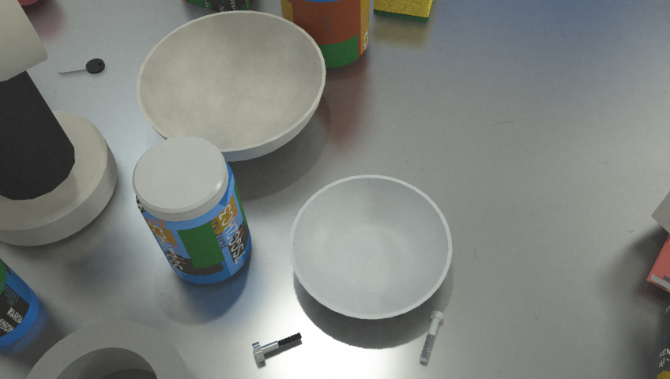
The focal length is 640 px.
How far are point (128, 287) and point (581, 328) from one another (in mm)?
357

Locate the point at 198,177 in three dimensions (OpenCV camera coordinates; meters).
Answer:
(-0.093, -0.008, 0.432)

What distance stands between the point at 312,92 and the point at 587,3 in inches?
12.82

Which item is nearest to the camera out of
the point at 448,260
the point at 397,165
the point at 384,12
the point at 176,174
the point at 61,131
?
the point at 176,174

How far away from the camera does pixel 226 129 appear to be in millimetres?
594

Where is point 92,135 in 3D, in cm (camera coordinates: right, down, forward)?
(-21.2, -4.7, 55.6)

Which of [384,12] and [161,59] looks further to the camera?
[384,12]

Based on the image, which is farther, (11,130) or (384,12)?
(384,12)

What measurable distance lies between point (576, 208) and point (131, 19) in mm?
491

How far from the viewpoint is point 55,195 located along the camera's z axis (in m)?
0.523

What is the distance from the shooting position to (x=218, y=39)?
615 mm

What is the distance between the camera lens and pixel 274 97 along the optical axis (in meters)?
0.613

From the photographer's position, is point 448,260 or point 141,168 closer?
point 141,168

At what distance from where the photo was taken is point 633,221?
0.534 metres

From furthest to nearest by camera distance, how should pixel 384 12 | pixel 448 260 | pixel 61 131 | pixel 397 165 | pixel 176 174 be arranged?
1. pixel 384 12
2. pixel 397 165
3. pixel 61 131
4. pixel 448 260
5. pixel 176 174

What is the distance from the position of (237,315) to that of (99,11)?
1.300 ft

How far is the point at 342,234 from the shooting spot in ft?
1.741

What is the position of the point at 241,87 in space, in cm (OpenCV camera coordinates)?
(-9.2, -10.0, 62.2)

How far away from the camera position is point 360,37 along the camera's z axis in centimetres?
61.8

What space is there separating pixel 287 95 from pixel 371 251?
18.3 cm

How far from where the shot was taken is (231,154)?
519 mm

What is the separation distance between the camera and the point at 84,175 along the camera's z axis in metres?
0.533

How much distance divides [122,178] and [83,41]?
18.9 centimetres
